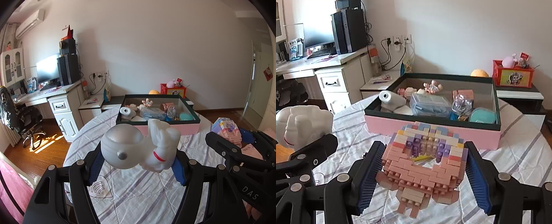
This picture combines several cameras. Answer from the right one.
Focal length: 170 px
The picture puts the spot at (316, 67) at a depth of 1.16 m.
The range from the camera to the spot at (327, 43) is 1.45 m.
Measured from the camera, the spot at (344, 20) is 1.12 m away.
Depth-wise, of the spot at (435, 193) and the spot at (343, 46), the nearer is the spot at (435, 193).
